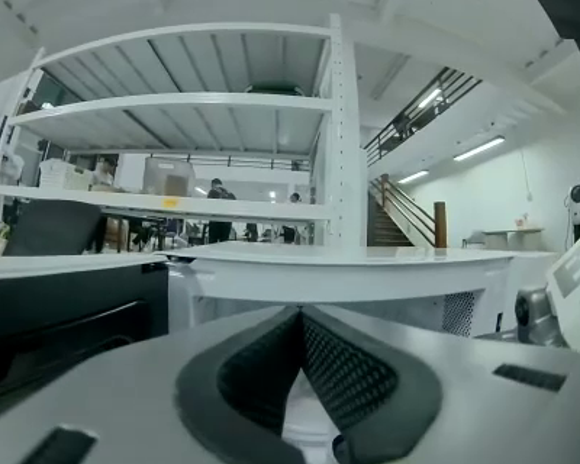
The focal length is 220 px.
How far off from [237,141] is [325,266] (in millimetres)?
1166

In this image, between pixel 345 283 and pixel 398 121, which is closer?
pixel 345 283

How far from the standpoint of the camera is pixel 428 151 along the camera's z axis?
4.00 m

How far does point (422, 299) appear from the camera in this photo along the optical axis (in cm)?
28.7

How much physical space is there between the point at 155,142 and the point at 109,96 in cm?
72.6

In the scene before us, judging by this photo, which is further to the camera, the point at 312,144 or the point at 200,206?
the point at 312,144

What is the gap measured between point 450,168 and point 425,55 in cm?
351.9

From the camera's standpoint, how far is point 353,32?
4.203ft

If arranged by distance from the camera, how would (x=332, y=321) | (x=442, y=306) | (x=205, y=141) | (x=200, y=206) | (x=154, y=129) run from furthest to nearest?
(x=205, y=141) > (x=154, y=129) > (x=200, y=206) > (x=442, y=306) > (x=332, y=321)

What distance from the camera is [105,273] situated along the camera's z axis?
93mm

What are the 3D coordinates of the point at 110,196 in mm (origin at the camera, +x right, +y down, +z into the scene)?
(-663, -112, 679)

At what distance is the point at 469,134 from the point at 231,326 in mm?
4711

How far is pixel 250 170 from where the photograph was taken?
6.47 m

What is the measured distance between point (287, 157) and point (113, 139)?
110.8 cm

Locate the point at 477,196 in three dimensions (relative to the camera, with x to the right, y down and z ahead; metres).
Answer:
(3.567, -0.572, 3.343)

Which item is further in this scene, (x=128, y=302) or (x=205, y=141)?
(x=205, y=141)

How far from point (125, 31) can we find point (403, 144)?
4.82 m

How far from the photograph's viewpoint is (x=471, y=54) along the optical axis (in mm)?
1315

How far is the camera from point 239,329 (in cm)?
9.1

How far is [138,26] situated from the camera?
1257 mm

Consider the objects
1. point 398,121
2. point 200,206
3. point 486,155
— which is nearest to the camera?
point 200,206

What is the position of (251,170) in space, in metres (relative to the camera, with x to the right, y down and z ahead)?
(-1.191, -1.874, 6.477)

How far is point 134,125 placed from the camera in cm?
90.0
